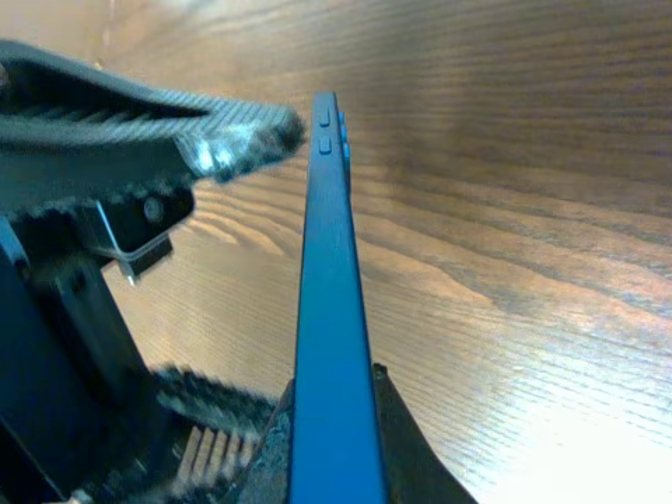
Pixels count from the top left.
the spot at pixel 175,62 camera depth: 19.7 in
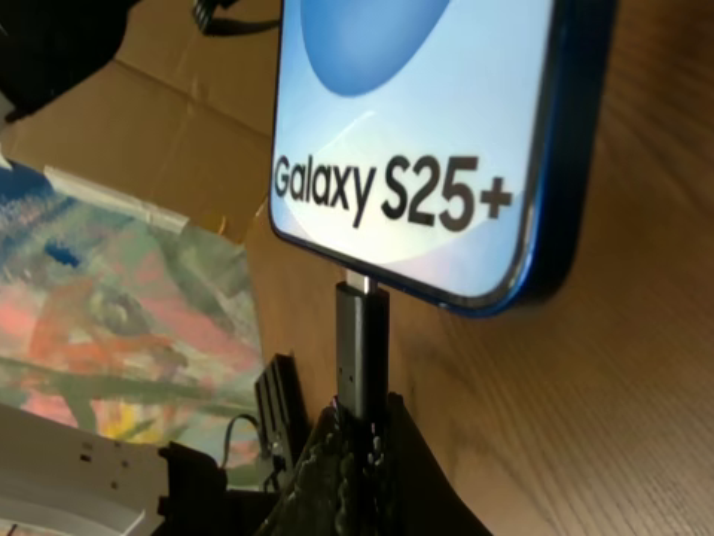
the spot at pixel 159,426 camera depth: 44.5 in
